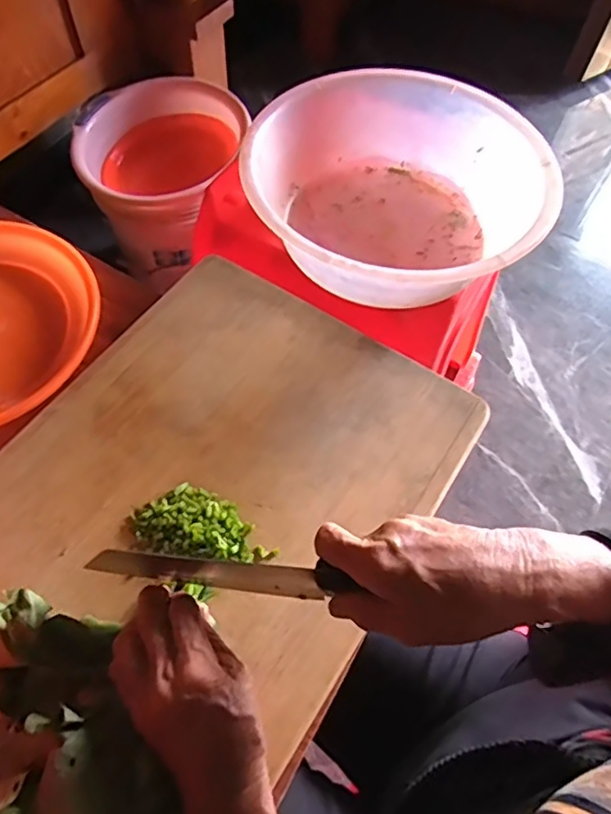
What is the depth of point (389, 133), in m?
0.527
